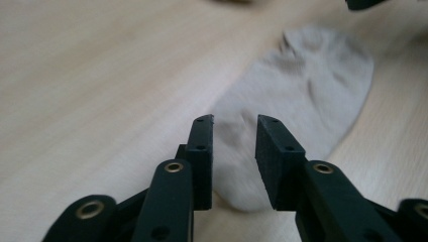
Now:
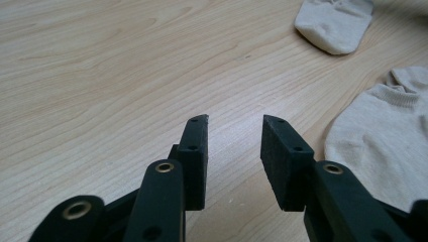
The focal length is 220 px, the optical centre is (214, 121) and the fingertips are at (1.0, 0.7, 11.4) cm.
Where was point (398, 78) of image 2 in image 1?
[288, 40]
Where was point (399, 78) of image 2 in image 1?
[289, 40]
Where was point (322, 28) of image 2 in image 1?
out of view
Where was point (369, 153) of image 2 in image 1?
[250, 130]
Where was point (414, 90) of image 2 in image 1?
[303, 52]
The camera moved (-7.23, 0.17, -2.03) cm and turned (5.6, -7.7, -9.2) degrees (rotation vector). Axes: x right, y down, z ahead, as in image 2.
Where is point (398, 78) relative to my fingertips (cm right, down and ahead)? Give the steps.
Match in image 1: (288, 40)
Lens distortion: small
Without the rotation = (288, 40) rotated by (-5.6, 7.7, 9.2) degrees = (331, 75)
Disparity in x = 331 − 398 = -67 px
Pixels from centre = 331 − 214 = 117 px
Depth = (focal length × move right − pixels from centre × move ahead) / disparity = (220 × (-7.23) − 117 × (-2.03)) / (-67) = (-1590.6 − (-237.51)) / (-67) = -1353.09 / (-67) = 20.2 cm
Right of the camera ≈ 17.1 cm
Down from the camera ≈ -4.0 cm
From the fingertips = (right, down, depth) − fingertips = (17.1, -4.0, 20.2) − (1.0, 0.7, 11.4) = (16.1, -4.7, 8.8) cm
Is that point where the fingertips would close? no
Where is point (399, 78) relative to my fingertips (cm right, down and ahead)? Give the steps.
Match in image 1: (289, 40)
Lens distortion: small
Without the rotation = (289, 40) rotated by (-5.6, 7.7, 9.2) degrees = (332, 75)
Disparity in x = 332 − 399 = -67 px
Pixels from centre = 332 − 214 = 118 px
Depth = (focal length × move right − pixels from centre × move ahead) / disparity = (220 × (-7.23) − 118 × (-2.03)) / (-67) = (-1590.6 − (-239.54)) / (-67) = -1351.06 / (-67) = 20.2 cm
Right of the camera ≈ 17.2 cm
Down from the camera ≈ -4.0 cm
From the fingertips = (right, down, depth) − fingertips = (17.2, -4.0, 20.2) − (1.0, 0.7, 11.4) = (16.2, -4.7, 8.8) cm
Is that point where the fingertips would close? no
